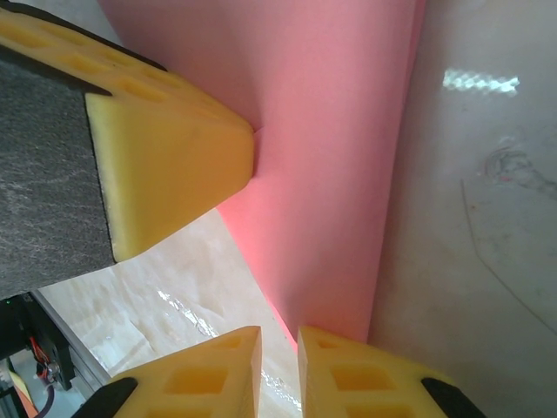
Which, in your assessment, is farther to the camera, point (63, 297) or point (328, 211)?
point (63, 297)

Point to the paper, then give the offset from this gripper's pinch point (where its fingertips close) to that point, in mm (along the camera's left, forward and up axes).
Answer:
(339,148), offset (-13, -17, 50)

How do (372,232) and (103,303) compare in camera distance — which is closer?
(372,232)

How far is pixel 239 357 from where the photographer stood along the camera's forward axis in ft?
0.234

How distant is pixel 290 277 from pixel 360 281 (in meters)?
0.022

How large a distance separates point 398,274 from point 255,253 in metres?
0.044

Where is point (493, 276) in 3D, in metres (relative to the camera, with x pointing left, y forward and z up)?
(-0.040, 0.063, -0.012)

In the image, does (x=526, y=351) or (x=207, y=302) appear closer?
(x=526, y=351)

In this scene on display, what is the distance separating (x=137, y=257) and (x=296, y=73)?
119 mm

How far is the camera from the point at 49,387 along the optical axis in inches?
15.89

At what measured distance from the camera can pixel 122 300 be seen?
0.188m

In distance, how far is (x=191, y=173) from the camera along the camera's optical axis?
0.072 m

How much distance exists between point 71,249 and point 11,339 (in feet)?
1.259

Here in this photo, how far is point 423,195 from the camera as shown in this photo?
2.64 inches

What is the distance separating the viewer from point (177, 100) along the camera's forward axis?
0.252ft

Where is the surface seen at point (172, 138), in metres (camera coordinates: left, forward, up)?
(0.020, 0.066, 0.014)

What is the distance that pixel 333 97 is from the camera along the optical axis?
0.073 m

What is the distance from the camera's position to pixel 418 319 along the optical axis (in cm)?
7.5
